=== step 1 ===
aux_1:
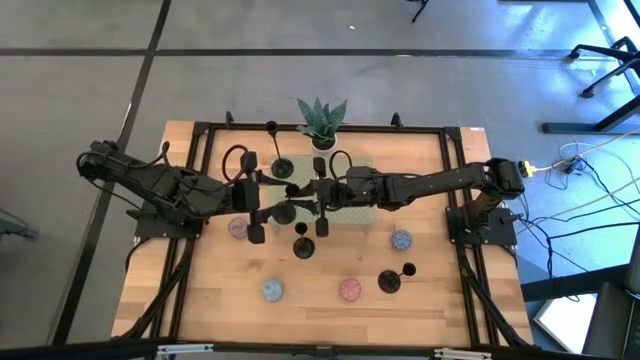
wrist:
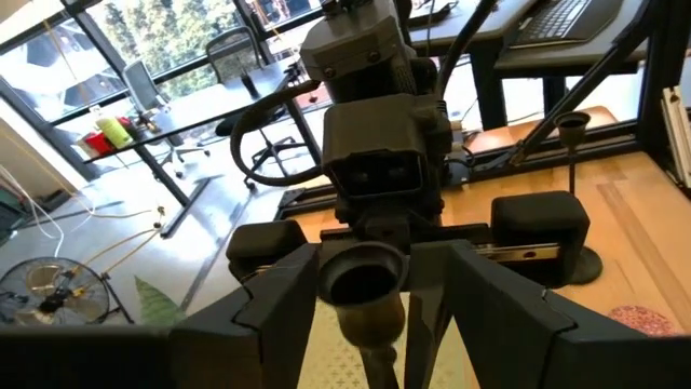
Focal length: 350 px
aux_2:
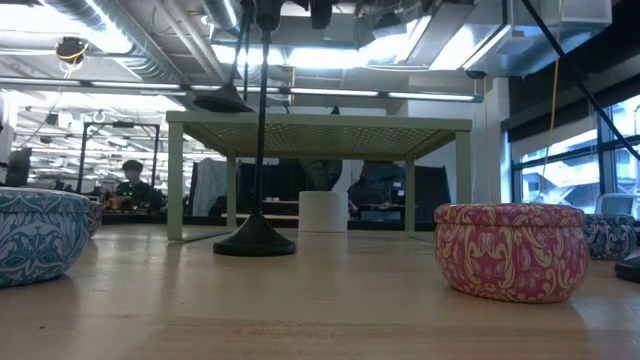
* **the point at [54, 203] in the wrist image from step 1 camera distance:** 4.53 m
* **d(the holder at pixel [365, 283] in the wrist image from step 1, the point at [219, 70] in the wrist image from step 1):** 3.18 m
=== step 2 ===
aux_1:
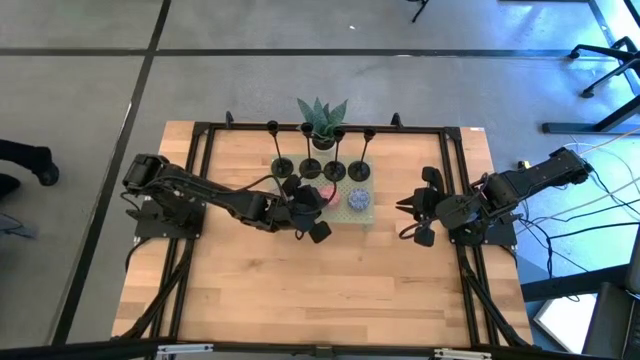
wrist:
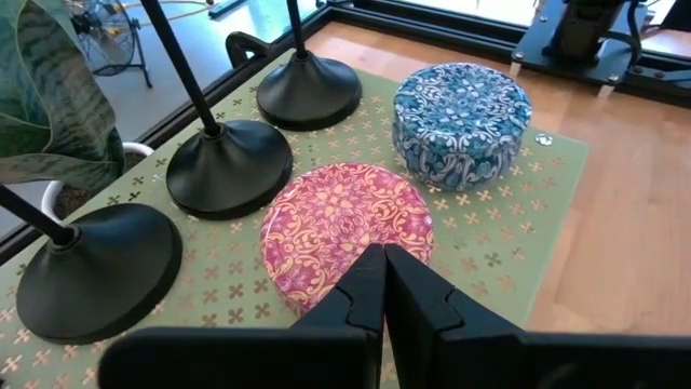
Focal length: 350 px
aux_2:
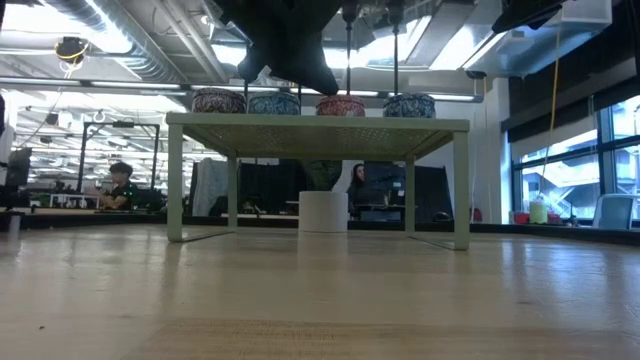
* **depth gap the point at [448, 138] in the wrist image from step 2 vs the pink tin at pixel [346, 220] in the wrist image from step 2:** 0.02 m
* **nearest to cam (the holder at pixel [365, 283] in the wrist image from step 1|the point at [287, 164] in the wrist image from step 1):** the holder at pixel [365, 283] in the wrist image from step 1
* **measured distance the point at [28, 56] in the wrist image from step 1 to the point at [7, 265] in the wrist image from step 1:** 2.31 m
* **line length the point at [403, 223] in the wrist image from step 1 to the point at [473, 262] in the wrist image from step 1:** 0.10 m
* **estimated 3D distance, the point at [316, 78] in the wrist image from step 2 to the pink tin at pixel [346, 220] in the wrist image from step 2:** 0.12 m
